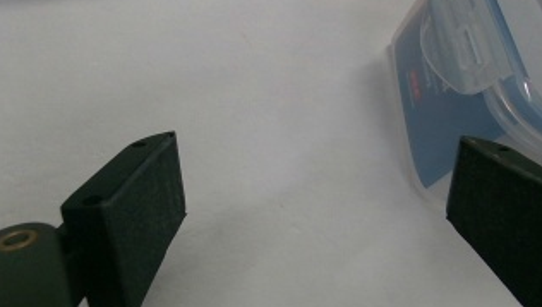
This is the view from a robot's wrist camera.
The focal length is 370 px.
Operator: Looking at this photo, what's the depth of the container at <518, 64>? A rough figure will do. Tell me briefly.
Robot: It's 11 centimetres away.
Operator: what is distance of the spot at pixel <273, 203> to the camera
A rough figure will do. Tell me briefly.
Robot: Close to 14 centimetres.
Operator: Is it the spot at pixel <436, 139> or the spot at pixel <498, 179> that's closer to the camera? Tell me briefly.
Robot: I'd say the spot at pixel <498, 179>.
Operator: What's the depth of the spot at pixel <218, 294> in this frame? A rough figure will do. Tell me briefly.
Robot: Approximately 12 centimetres.
